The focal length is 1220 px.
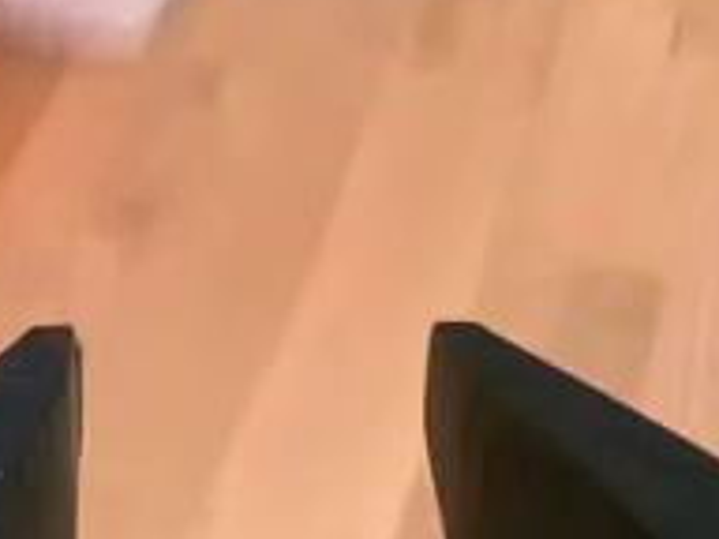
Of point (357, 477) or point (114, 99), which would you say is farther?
point (114, 99)

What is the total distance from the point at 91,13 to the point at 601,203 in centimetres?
16.2

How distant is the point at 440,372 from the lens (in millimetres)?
106

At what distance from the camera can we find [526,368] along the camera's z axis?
3.92 inches

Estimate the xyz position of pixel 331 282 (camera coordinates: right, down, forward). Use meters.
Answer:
(-0.009, 0.003, 0.347)

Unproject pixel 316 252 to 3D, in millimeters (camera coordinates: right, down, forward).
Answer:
(-13, -5, 352)

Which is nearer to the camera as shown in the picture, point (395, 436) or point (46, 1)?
point (395, 436)

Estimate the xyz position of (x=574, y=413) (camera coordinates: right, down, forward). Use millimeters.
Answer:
(15, 10, 91)

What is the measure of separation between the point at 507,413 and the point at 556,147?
0.964 ft

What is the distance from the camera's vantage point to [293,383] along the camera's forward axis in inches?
13.03

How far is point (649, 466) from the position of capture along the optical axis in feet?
0.272

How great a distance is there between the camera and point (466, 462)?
0.327 feet

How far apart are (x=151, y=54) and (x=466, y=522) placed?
306mm

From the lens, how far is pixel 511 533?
0.093 m

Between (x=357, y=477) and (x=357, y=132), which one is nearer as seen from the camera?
(x=357, y=477)

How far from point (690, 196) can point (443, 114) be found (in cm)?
7.4

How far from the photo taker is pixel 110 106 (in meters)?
0.372

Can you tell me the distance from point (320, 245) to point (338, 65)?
0.067 meters

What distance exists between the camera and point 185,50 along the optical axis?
1.264 feet

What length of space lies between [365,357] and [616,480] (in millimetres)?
258

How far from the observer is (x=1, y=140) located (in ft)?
1.188
